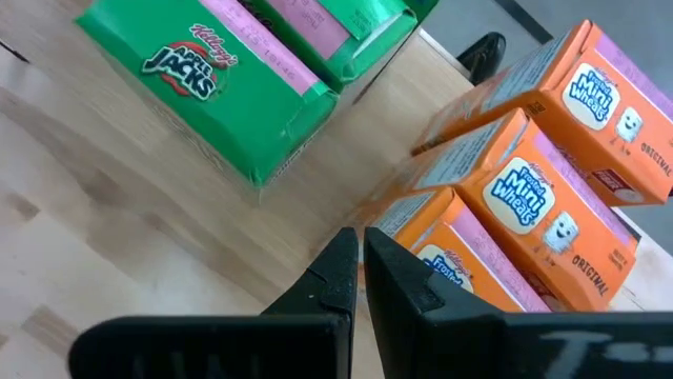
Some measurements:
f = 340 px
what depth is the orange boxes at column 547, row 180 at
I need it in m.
0.123
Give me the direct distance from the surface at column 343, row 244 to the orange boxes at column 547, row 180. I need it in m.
0.083
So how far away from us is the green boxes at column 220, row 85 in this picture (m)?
0.102
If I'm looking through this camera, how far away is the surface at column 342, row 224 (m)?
0.233
